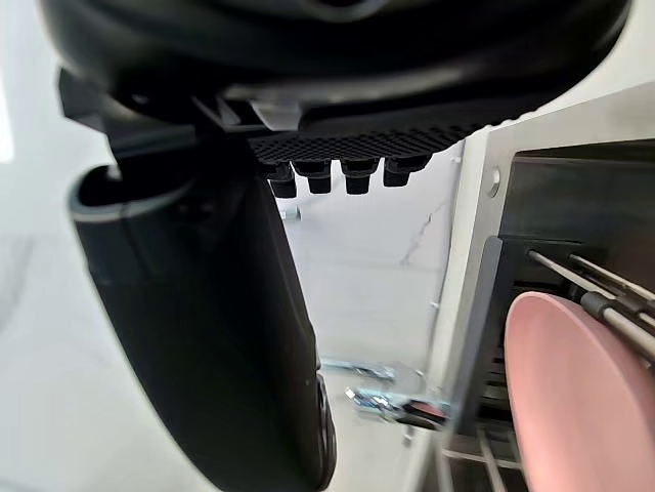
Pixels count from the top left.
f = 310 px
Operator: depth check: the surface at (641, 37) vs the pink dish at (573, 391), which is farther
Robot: the pink dish at (573, 391)
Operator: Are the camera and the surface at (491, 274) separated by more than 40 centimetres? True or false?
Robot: false
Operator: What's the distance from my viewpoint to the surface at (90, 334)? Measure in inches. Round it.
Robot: ~22 inches
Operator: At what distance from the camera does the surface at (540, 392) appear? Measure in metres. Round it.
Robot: ~0.25 metres
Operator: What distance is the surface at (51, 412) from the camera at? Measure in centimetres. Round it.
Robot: ~62 centimetres
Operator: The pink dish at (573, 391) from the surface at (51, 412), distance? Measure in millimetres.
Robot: ~888 millimetres
